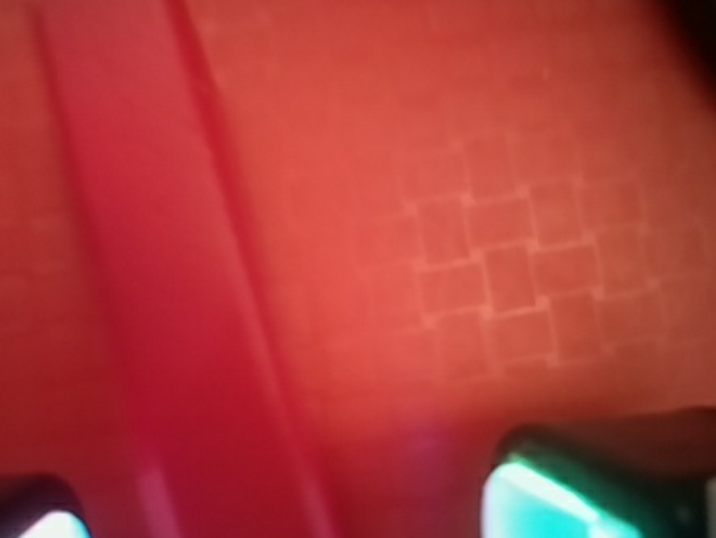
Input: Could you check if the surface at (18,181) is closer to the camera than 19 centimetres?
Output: Yes.
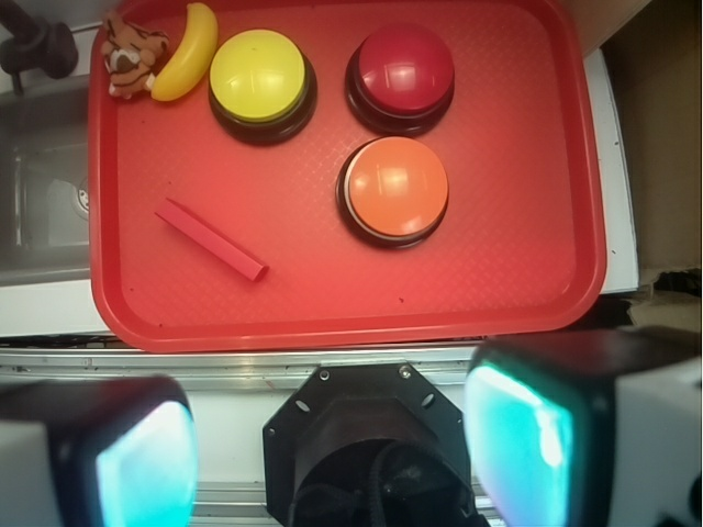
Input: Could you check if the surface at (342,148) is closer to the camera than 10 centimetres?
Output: No.
